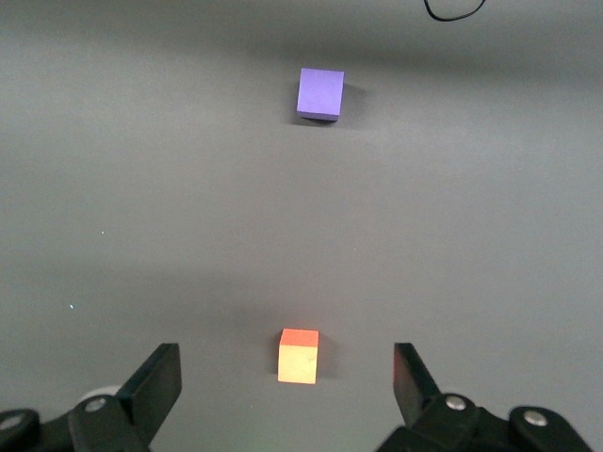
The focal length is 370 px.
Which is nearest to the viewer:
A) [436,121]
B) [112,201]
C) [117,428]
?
[117,428]

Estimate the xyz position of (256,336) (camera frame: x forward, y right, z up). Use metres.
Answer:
(0.634, -0.082, -0.190)

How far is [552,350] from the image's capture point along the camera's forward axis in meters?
0.61

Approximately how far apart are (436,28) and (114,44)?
50.6cm

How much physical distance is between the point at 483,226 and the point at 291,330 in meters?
0.36

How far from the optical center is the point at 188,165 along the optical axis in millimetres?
599

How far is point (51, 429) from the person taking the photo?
105 millimetres

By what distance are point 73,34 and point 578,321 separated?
95.1cm

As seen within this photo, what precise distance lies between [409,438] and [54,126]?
71.4 centimetres

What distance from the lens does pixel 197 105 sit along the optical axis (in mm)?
585

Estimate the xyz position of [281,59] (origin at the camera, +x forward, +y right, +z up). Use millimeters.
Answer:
(568, -36, 262)

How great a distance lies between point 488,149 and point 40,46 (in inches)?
28.97

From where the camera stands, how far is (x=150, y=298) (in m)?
0.64

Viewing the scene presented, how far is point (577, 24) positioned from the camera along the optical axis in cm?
53.9

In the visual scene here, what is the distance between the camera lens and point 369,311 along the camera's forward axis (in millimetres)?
617

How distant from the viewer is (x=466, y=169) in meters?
0.58

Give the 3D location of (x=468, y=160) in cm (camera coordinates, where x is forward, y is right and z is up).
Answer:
(57.4, 26.1, 10.6)

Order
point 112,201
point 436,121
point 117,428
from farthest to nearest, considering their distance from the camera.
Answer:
point 112,201 → point 436,121 → point 117,428

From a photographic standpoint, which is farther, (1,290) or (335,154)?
(1,290)

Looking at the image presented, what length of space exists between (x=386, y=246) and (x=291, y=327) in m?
0.21

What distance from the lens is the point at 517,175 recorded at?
0.57 meters

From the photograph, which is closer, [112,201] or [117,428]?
[117,428]
